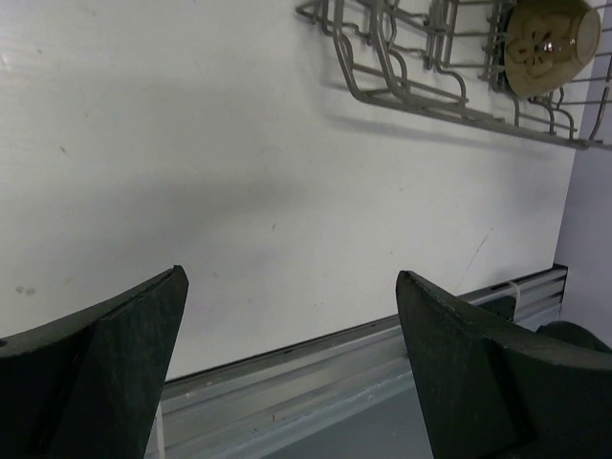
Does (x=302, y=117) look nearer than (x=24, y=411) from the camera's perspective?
No

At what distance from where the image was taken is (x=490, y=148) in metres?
0.448

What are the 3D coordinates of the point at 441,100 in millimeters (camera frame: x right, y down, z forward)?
(132, -127, 360)

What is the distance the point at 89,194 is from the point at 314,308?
0.667 feet

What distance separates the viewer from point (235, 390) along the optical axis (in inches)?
12.17

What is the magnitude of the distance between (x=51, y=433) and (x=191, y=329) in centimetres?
21.0

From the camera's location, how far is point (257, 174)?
0.921 ft

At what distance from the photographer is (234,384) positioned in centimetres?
30.7

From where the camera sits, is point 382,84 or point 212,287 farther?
point 382,84

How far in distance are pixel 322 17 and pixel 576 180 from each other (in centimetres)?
55.7

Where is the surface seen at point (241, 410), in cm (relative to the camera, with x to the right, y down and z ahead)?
(-5.4, 15.2, 31.7)

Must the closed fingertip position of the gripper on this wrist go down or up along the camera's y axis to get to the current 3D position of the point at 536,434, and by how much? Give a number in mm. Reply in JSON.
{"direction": "down", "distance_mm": 17}

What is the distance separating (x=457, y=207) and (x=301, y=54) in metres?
0.260

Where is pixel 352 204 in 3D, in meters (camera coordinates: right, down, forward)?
(0.043, -0.025, 0.340)

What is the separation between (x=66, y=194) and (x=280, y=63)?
0.167 metres

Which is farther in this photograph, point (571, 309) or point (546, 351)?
point (571, 309)

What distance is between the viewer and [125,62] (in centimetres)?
21.7

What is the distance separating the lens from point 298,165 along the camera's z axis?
29.9 centimetres

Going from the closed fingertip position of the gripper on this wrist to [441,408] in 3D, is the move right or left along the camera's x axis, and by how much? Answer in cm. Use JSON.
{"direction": "right", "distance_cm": 4.3}

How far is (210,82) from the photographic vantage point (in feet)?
0.811

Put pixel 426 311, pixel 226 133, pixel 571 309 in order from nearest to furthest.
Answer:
pixel 426 311 < pixel 226 133 < pixel 571 309

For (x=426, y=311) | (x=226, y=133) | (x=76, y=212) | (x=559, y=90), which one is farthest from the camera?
(x=559, y=90)

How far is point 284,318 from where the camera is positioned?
1.064ft

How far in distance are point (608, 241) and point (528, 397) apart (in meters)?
0.702

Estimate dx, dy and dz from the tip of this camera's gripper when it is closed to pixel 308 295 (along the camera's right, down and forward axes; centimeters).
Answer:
(0.9, 3.9, 18.5)

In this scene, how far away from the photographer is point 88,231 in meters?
0.225

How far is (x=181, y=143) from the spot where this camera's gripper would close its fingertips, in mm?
143
